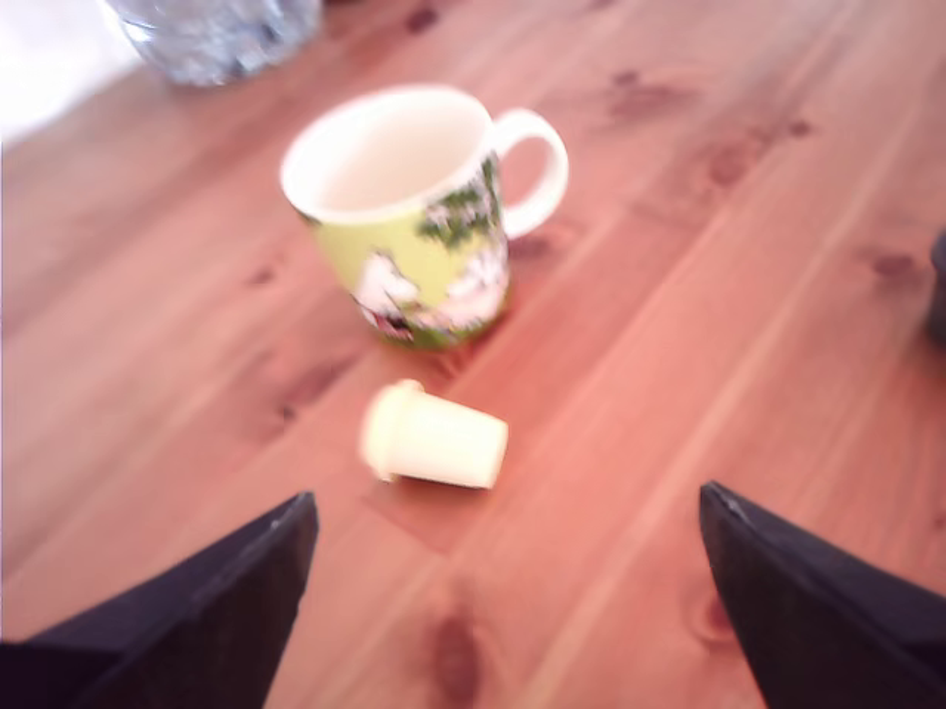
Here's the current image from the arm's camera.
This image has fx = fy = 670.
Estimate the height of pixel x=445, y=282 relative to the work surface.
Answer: approximately 0.038 m
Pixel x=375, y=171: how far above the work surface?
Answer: approximately 0.053 m
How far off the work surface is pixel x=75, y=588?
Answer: approximately 0.000 m
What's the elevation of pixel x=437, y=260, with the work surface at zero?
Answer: approximately 0.051 m
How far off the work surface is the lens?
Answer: approximately 0.210 m
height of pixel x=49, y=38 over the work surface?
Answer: approximately 0.047 m
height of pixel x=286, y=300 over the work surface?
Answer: approximately 0.000 m
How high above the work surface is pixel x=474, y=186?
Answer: approximately 0.071 m
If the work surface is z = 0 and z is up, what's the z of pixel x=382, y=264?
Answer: approximately 0.056 m
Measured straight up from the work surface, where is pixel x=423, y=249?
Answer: approximately 0.058 m
